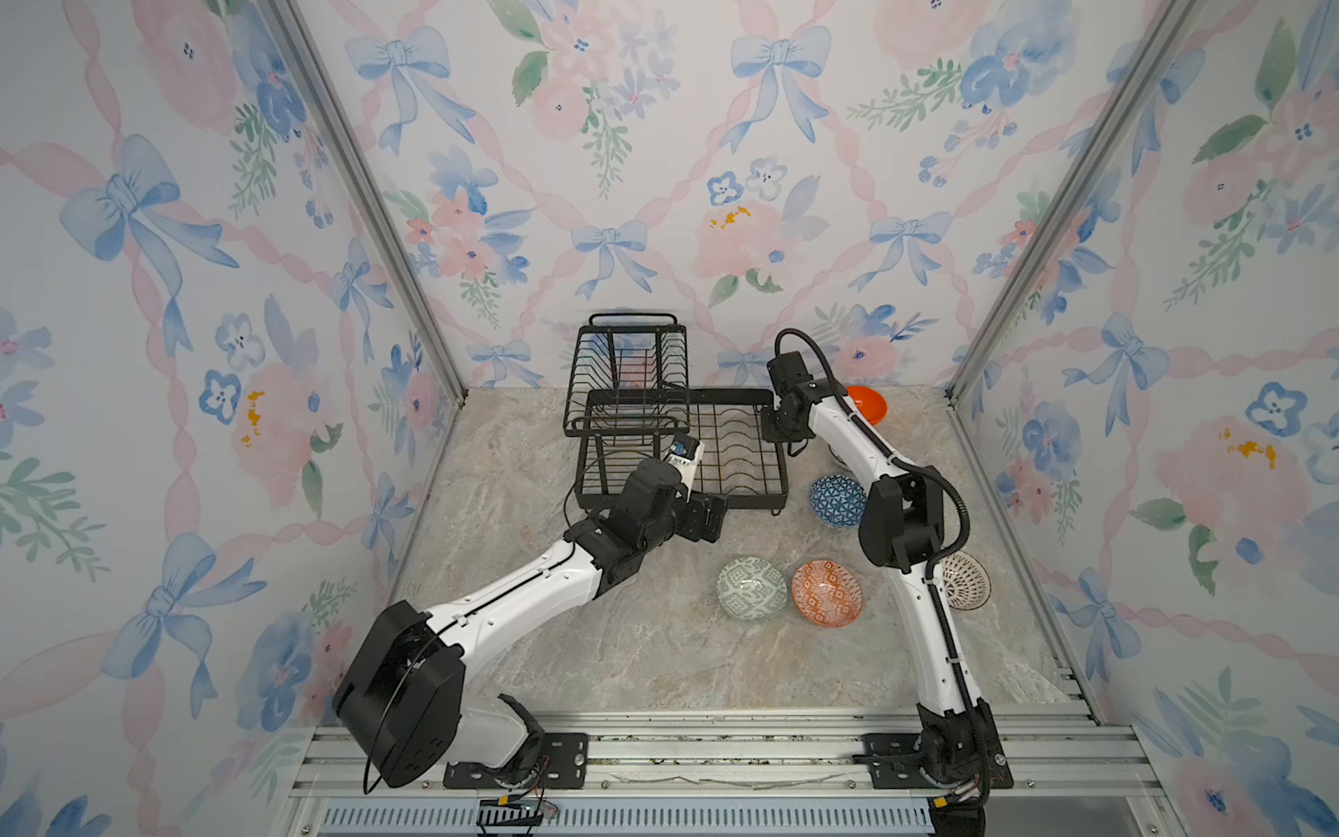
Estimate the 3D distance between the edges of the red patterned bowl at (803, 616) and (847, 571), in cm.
10.8
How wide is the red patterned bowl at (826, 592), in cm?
12.1
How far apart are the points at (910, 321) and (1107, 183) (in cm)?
37.4
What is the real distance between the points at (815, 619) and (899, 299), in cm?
66.2
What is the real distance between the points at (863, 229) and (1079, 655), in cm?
83.7
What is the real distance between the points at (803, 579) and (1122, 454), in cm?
52.0
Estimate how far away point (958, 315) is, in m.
1.099
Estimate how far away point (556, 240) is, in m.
0.975
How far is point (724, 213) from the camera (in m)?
0.935
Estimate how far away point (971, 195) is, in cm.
90.8
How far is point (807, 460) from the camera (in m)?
1.106
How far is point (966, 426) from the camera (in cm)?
122.0
